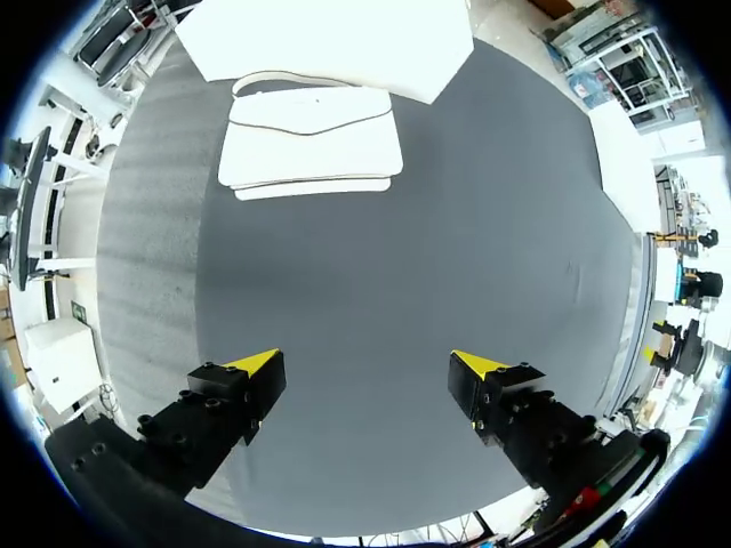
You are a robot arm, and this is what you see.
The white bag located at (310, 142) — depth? I'd estimate 22.2 cm.
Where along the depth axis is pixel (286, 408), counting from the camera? It's roughly 30.0 cm from the lens.
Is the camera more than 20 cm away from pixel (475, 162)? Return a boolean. True
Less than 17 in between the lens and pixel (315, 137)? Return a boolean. True
